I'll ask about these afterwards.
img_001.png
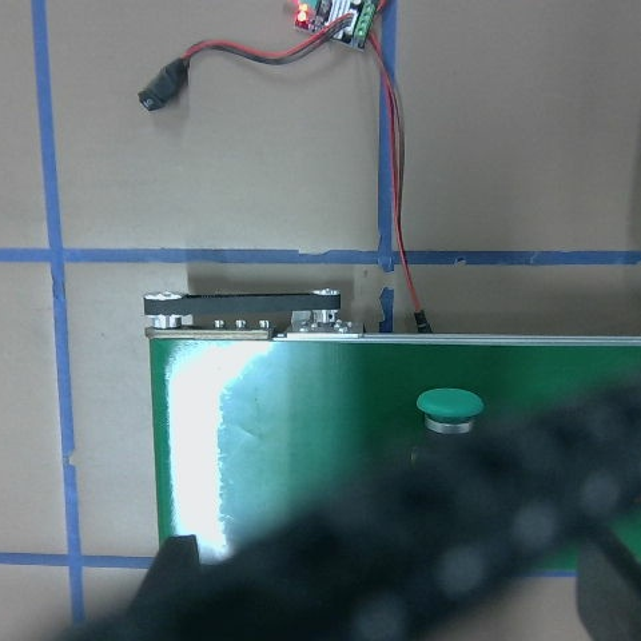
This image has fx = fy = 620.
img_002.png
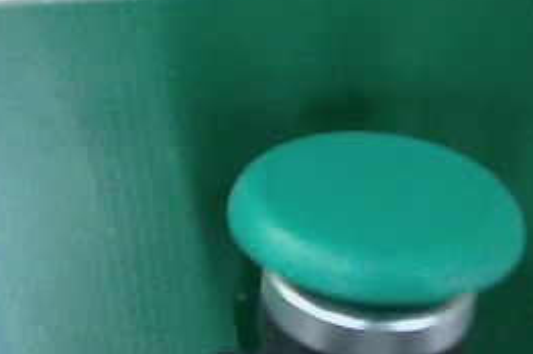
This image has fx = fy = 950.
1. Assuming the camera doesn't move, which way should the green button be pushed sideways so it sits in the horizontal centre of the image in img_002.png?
left
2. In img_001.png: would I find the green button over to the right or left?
right
